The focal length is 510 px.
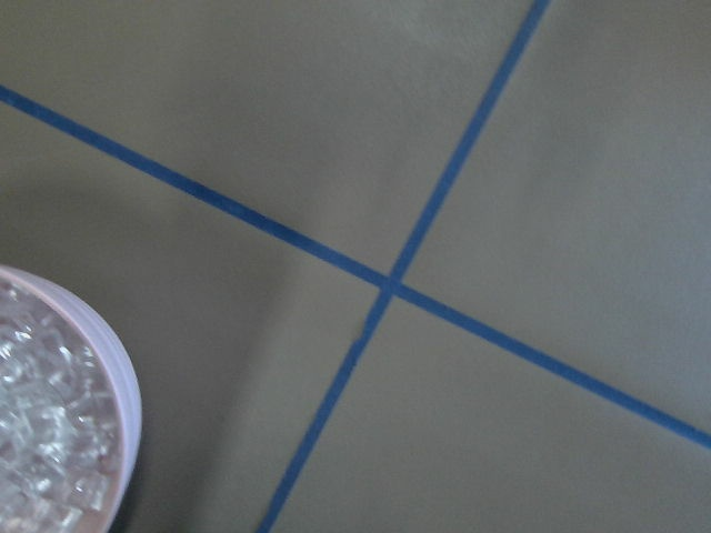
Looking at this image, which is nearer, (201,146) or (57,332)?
(57,332)

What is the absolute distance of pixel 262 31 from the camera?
1.147 feet

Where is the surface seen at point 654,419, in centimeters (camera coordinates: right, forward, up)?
(21.8, 37.4, -11.3)

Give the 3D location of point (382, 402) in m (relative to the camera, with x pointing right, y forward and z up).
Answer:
(0.019, 0.369, -0.099)

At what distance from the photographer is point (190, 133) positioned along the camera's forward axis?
1.157 feet

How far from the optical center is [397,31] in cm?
35.2

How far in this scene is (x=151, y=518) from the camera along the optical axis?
14.57 inches

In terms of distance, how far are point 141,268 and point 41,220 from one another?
0.08 metres

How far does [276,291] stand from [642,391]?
0.28 m

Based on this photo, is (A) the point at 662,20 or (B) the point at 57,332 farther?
(A) the point at 662,20

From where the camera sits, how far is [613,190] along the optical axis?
1.188ft

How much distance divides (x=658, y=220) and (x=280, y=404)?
0.30 metres

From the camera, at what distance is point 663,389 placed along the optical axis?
37.3 centimetres

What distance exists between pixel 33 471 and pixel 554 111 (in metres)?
0.41

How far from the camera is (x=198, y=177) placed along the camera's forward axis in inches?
13.97

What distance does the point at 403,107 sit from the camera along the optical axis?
0.35 metres

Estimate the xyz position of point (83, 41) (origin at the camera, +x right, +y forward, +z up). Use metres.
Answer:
(-0.185, 0.347, 0.152)

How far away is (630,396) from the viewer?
373 millimetres

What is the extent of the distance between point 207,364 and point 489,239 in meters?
0.22

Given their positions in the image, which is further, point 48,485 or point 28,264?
point 28,264

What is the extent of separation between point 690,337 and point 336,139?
11.47 inches
